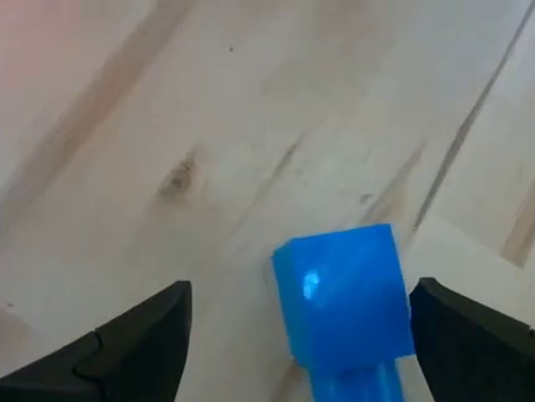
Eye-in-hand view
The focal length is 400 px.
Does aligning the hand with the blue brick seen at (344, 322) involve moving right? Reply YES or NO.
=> YES
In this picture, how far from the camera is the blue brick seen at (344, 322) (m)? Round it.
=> approx. 0.11 m
